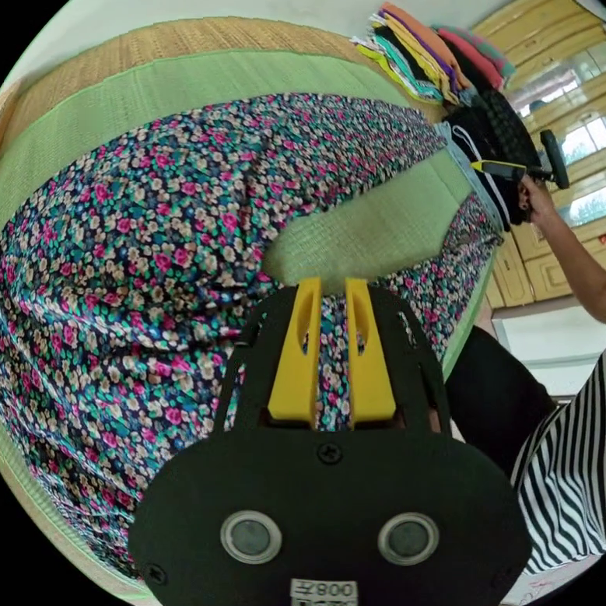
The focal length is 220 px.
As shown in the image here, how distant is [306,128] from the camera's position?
26.9cm

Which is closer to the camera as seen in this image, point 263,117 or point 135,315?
point 135,315

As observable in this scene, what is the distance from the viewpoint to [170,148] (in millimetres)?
196

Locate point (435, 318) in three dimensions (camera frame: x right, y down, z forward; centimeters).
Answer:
(18.7, 2.4, 27.6)

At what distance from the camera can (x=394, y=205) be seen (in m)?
0.306

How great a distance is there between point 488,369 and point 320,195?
0.403 meters

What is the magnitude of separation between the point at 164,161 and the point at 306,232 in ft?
0.625

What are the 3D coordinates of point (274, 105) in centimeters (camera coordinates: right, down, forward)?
(-5.5, -30.4, 25.7)

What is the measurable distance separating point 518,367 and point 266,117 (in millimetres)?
627

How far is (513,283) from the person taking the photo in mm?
1120

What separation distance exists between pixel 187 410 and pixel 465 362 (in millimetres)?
409

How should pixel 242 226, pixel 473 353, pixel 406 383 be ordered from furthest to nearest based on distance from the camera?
pixel 473 353, pixel 242 226, pixel 406 383

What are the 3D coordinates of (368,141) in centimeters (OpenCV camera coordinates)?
(11.0, -28.8, 31.6)

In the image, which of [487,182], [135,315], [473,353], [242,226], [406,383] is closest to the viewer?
[406,383]

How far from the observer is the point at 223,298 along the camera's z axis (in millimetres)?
191

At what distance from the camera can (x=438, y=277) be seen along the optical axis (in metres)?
0.298

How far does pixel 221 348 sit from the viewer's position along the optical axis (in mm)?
187

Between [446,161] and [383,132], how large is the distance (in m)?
0.238

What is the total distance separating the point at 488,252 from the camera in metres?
0.378

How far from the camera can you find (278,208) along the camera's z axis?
0.223m

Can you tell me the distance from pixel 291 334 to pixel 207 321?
0.391 feet

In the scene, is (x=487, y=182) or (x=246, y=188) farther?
(x=487, y=182)
